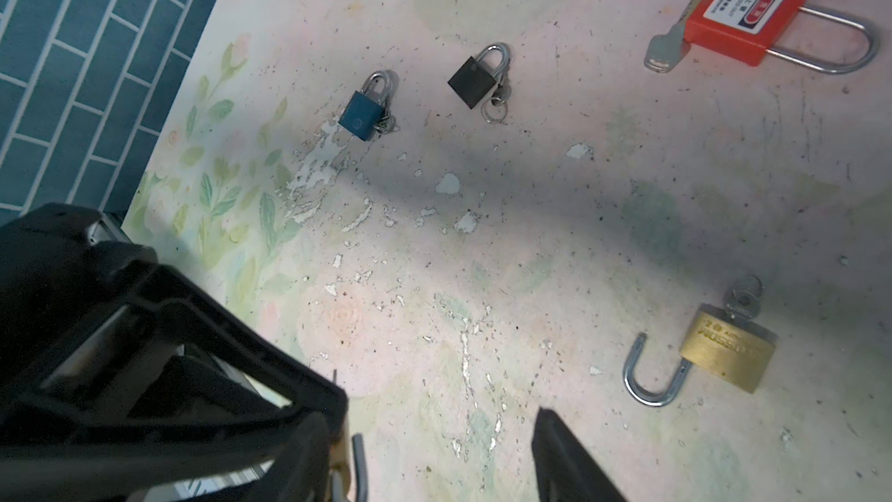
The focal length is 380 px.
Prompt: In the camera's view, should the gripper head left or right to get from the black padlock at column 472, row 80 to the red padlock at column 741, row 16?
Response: Right

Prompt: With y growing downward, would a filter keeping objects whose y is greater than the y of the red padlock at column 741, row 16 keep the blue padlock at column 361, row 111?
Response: Yes

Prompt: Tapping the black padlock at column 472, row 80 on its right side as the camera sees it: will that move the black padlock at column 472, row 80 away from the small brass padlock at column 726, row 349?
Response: Yes

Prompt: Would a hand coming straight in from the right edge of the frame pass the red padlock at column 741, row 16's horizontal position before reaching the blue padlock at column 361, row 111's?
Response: Yes

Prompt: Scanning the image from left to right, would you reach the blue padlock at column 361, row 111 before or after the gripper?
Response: Before

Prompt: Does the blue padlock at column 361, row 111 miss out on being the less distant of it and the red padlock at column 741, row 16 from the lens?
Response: Yes

